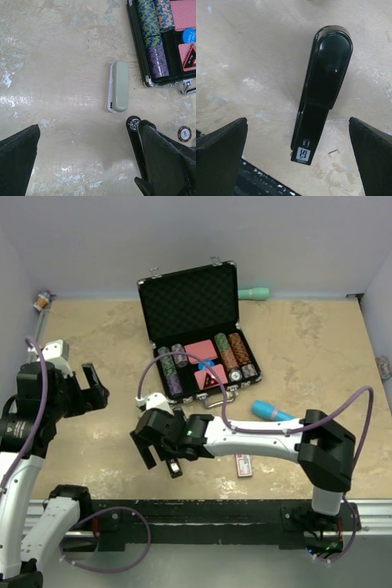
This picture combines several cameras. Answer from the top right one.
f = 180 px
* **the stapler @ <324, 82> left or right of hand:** right
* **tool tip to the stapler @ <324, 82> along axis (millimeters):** 25
